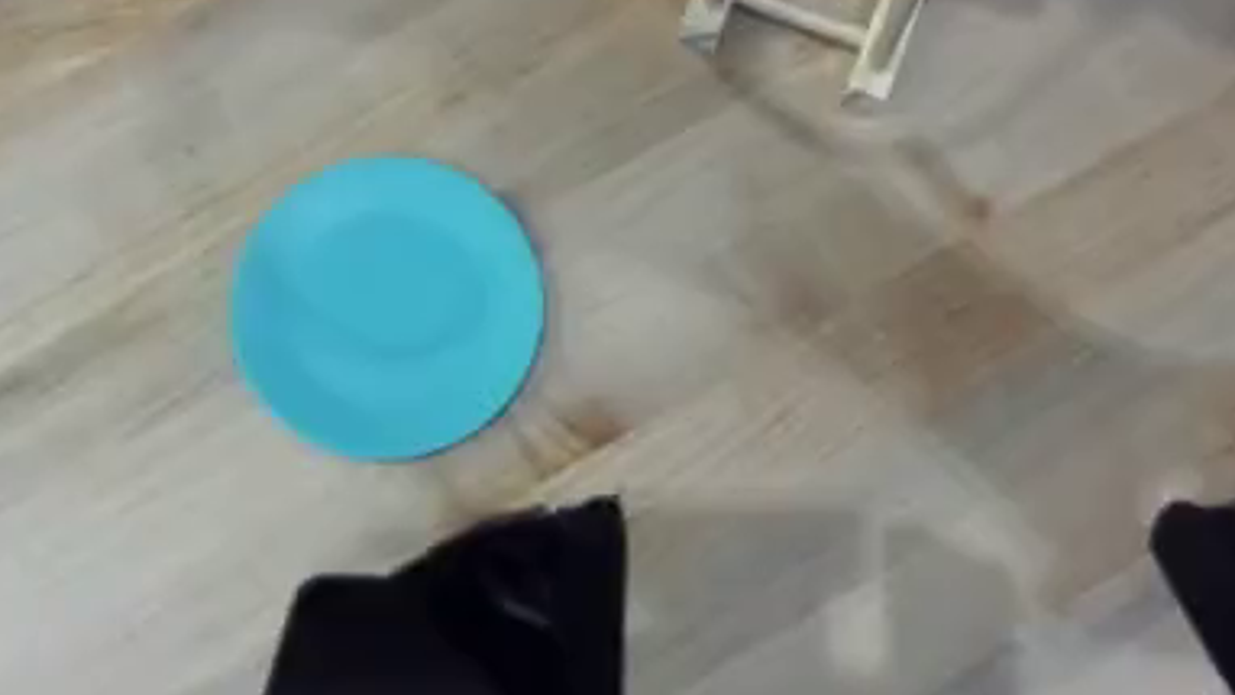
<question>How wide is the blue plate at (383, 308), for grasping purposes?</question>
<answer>Around 4.4 inches</answer>
